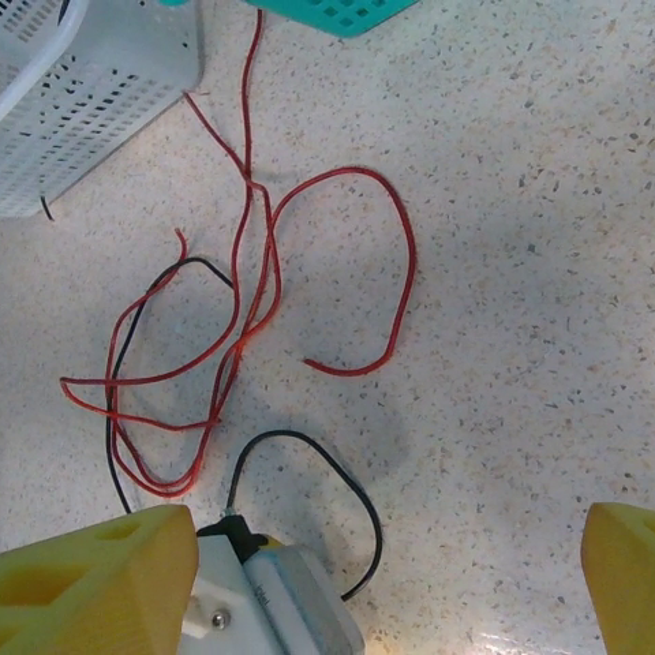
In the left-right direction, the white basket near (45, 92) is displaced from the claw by 8.5 inches to the left.
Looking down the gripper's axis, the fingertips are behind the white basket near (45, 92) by 11.8 inches.
